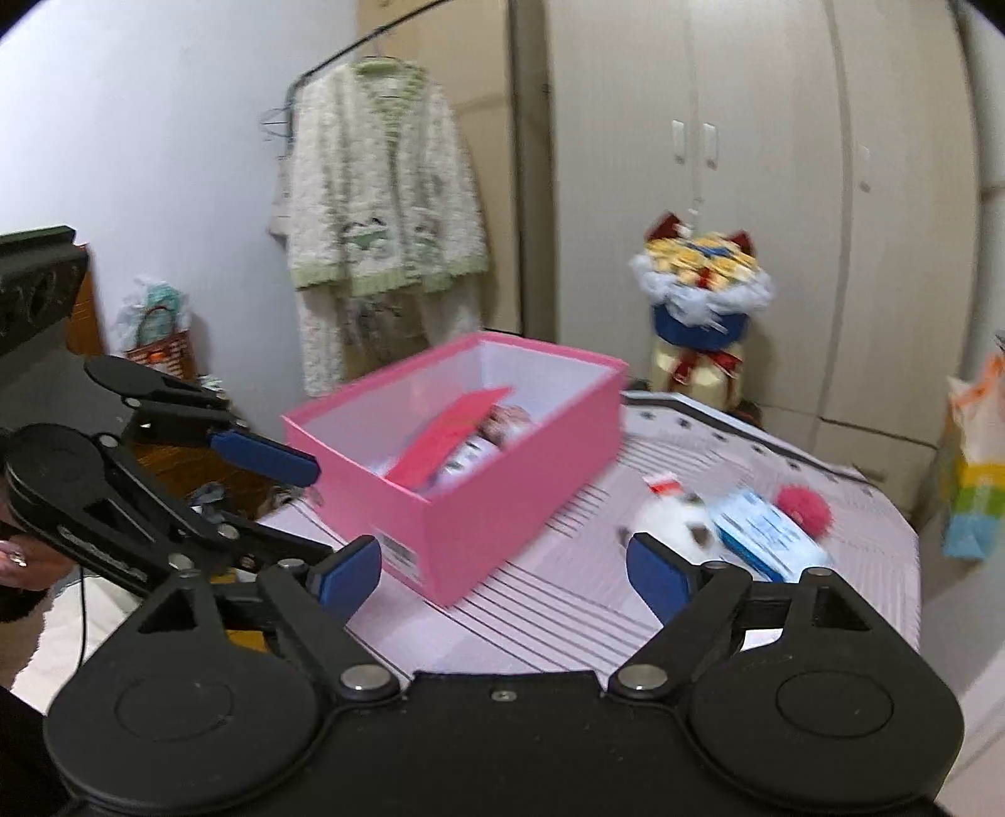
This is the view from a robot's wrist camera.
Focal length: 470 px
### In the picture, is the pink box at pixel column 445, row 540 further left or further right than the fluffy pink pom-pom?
left

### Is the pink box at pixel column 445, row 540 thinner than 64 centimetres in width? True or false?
true

